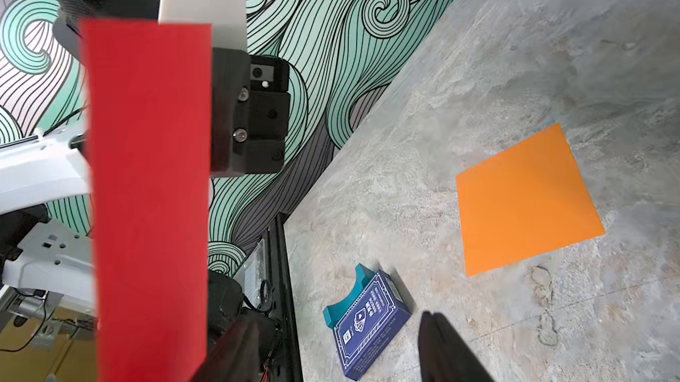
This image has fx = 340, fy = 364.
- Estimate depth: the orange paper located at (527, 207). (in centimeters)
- Approximately 30.3cm.
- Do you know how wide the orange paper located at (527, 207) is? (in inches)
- I'd say 4.4in.
